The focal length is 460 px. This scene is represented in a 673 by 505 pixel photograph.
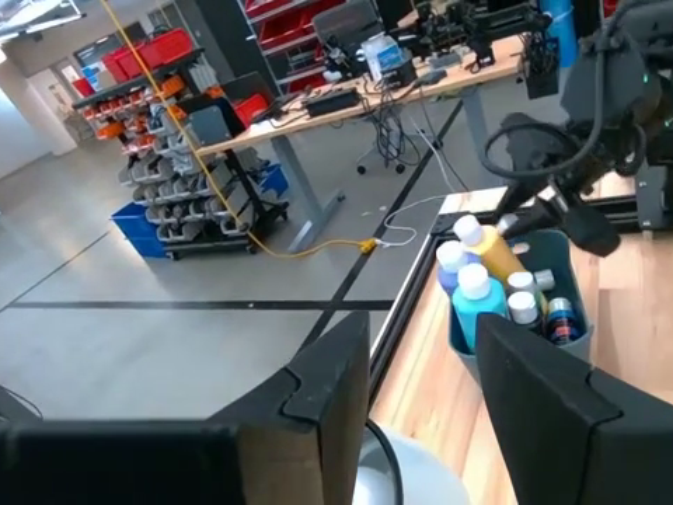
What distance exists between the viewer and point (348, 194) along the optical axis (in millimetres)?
3390

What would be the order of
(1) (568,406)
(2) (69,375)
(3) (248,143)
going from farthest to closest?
(2) (69,375), (3) (248,143), (1) (568,406)

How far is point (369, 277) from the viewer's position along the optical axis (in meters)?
2.379

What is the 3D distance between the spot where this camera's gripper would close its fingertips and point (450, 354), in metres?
0.485

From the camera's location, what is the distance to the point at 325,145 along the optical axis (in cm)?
453.7

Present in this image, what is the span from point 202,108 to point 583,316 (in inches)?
97.27

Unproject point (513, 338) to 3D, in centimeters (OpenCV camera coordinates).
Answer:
(3.4, 1.7, 8.4)

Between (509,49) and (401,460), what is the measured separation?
2.026m

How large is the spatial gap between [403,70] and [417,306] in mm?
1702

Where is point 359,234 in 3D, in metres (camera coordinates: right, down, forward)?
(0.149, -0.108, 2.810)

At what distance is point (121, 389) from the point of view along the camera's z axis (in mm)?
2417

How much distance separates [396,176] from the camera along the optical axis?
3.336 meters

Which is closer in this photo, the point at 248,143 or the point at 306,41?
the point at 248,143

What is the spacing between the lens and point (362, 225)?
290.9 centimetres

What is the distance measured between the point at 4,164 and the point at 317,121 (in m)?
5.219

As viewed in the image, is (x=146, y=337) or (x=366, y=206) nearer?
(x=146, y=337)

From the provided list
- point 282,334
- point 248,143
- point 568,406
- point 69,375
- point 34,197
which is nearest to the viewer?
point 568,406

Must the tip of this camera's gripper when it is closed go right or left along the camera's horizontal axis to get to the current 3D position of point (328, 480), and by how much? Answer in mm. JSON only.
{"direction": "left", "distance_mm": 23}

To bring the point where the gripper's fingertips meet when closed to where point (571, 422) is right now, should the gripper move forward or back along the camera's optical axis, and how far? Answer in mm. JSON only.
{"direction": "back", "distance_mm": 48}

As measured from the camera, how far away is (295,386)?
0.070 m

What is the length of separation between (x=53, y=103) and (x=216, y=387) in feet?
16.965

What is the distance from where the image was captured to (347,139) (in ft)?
14.514

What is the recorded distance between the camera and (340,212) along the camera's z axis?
3170 millimetres

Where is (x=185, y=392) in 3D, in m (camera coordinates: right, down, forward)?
(-0.697, 0.652, 2.187)

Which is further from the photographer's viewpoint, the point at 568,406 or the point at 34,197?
the point at 34,197

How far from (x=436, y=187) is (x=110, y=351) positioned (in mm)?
2235

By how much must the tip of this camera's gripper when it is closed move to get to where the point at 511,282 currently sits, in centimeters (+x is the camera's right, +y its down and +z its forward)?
(16.3, 1.2, 35.5)
